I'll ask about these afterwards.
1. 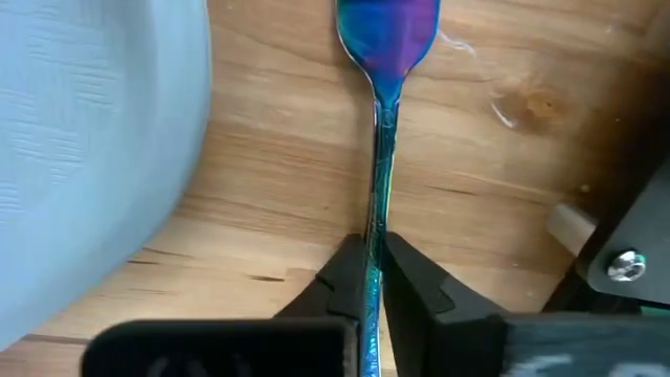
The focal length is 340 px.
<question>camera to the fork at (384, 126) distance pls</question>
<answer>~88 millimeters</answer>
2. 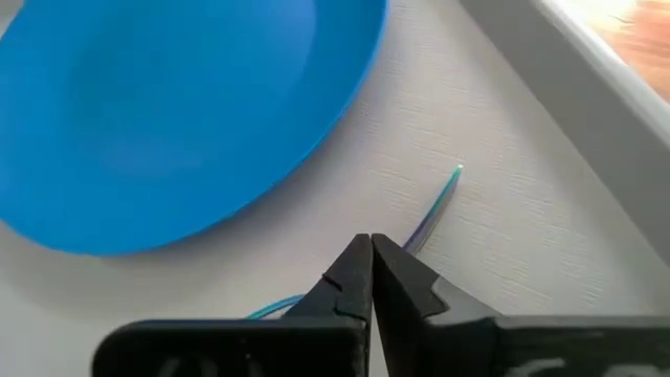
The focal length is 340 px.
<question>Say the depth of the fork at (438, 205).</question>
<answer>~133 millimeters</answer>
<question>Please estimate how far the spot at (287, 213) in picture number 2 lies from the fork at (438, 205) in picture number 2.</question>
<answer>~64 millimeters</answer>
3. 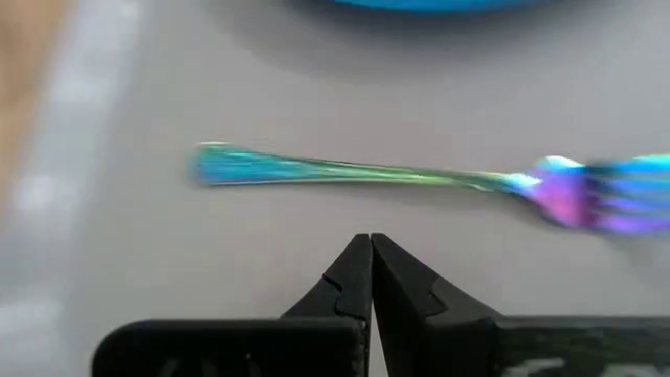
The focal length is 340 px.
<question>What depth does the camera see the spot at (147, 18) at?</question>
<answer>~189 millimeters</answer>
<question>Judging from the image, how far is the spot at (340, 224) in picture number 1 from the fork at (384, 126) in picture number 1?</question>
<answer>~32 millimeters</answer>
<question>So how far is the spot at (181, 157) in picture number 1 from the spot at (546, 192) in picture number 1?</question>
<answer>~106 millimeters</answer>
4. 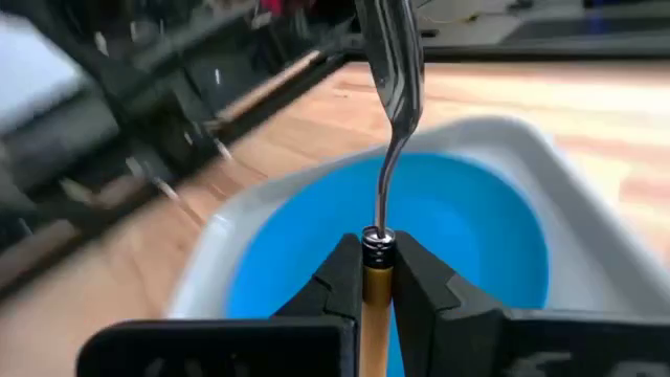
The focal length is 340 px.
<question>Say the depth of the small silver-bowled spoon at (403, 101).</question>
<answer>~86 millimeters</answer>
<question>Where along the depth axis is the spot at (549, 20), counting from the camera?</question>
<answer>~2373 millimeters</answer>
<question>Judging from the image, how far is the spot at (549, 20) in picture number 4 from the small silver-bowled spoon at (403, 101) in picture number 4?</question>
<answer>~2936 millimeters</answer>
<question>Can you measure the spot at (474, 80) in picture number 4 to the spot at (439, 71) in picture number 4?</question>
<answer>~70 millimeters</answer>
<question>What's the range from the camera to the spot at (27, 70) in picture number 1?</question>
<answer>~73 millimeters</answer>
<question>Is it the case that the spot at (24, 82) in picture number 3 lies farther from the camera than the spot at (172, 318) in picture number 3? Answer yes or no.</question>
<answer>yes</answer>
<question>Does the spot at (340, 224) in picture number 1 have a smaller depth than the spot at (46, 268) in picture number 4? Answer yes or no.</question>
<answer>yes</answer>
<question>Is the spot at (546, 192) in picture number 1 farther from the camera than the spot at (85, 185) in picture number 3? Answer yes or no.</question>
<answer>no</answer>
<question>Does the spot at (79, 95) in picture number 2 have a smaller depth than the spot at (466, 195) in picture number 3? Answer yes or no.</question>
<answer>no</answer>
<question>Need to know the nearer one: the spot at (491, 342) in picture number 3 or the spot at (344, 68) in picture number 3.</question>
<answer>the spot at (491, 342) in picture number 3</answer>
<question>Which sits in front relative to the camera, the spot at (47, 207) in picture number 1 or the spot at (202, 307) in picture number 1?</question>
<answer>the spot at (47, 207) in picture number 1</answer>
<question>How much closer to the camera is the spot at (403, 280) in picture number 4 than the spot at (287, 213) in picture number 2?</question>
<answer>71 millimeters</answer>
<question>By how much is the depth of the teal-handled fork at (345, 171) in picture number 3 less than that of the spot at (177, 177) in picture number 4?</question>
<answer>397 millimeters</answer>
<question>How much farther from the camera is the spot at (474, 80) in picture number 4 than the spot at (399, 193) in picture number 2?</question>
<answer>305 millimeters</answer>
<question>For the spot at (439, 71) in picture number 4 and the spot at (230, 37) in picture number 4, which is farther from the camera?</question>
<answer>the spot at (230, 37) in picture number 4</answer>
